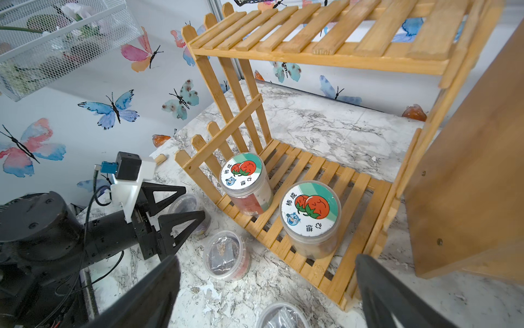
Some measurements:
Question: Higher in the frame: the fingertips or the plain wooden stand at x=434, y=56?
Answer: the plain wooden stand at x=434, y=56

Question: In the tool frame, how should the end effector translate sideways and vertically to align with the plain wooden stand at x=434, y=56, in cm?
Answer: 9.8 cm right and 9.2 cm up

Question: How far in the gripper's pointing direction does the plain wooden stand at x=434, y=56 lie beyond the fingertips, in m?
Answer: approximately 0.059 m

